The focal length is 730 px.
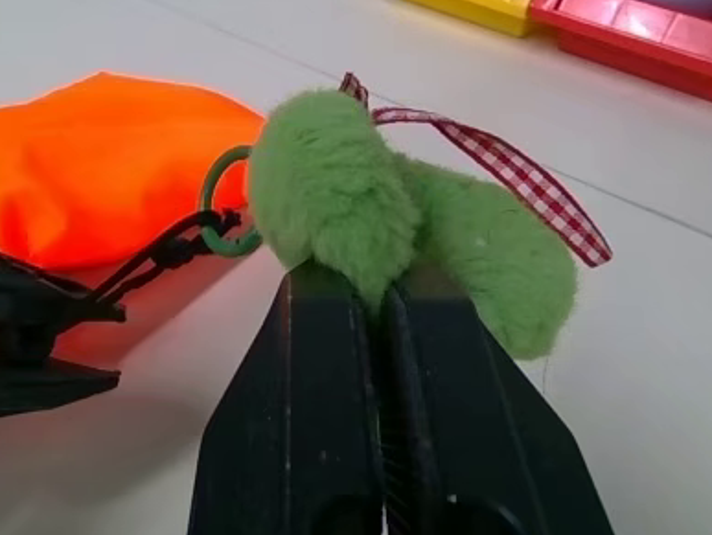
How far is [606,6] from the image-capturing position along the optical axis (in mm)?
391

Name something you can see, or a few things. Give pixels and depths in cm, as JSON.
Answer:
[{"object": "fuzzy green tag", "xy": [394, 214], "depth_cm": 9.1}]

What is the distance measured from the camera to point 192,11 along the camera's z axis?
0.466m

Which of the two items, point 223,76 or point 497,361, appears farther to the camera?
point 223,76

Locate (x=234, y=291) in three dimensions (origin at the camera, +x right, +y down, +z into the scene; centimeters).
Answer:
(-4.5, 0.9, 26.2)

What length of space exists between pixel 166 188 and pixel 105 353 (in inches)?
2.76

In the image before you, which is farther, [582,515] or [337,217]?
[337,217]

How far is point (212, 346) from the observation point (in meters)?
0.243

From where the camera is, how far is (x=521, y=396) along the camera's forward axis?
0.071 meters

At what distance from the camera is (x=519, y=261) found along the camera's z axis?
0.111m

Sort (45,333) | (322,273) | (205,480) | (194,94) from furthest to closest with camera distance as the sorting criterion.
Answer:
(194,94), (45,333), (322,273), (205,480)

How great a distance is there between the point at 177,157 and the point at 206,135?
0.067 ft

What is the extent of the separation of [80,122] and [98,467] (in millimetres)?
156

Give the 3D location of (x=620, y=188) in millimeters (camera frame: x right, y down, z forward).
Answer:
(117, -36, 334)

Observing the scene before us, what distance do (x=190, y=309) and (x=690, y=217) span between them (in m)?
0.213

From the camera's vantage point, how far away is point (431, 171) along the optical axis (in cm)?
11.4

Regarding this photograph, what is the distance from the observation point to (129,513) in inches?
7.85

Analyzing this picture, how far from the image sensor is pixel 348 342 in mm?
73
